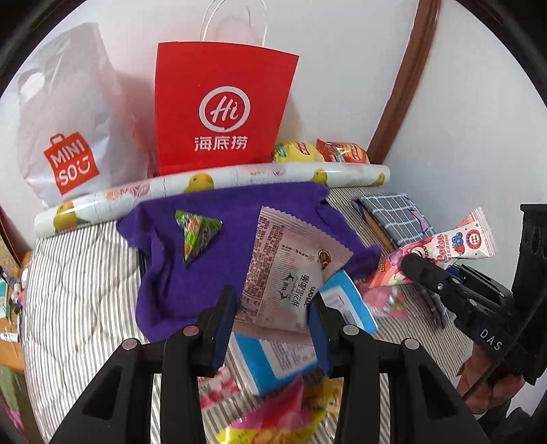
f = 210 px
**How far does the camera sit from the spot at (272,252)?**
10.8 cm.

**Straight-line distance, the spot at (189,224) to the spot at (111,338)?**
18.3 cm.

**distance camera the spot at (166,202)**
30.0 cm.

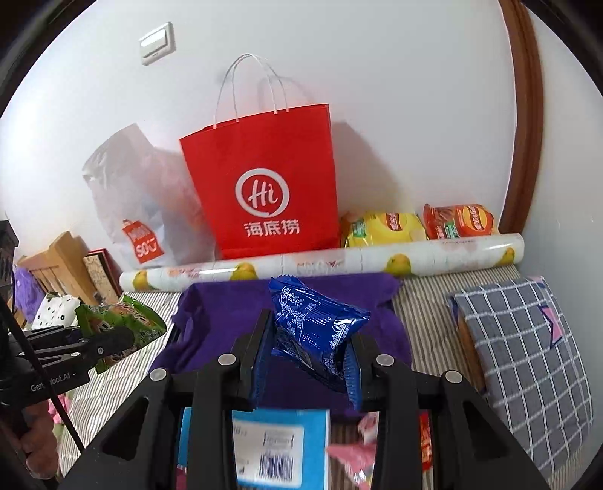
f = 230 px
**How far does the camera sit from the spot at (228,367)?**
6.8 cm.

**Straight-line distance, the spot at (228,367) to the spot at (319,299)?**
4.8 cm.

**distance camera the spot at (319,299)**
9.9 cm.

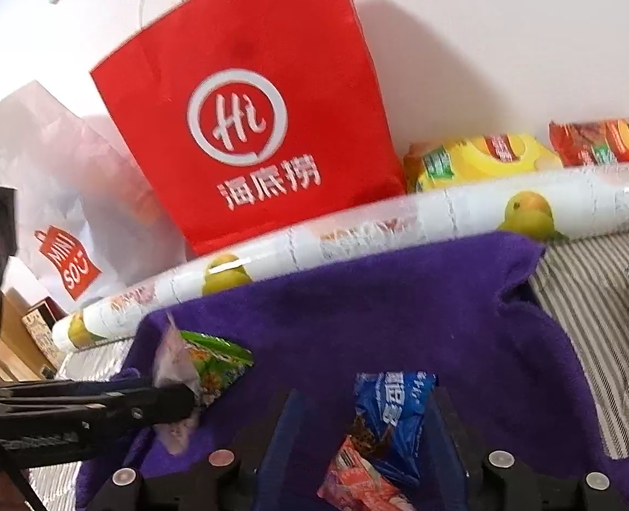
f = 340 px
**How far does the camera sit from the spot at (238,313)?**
27.6 cm.

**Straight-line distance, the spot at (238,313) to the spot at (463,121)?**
32.4 cm.

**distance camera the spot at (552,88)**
29.9 cm.

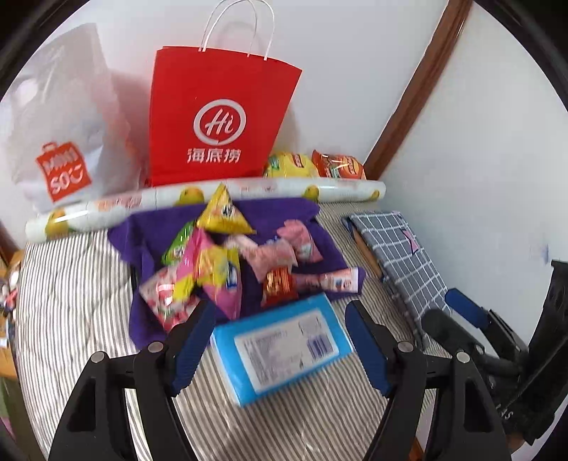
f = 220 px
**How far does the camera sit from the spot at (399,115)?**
55.2 cm.

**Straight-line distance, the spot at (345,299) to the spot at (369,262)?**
12.4 cm.

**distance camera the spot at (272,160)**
46.4 cm.

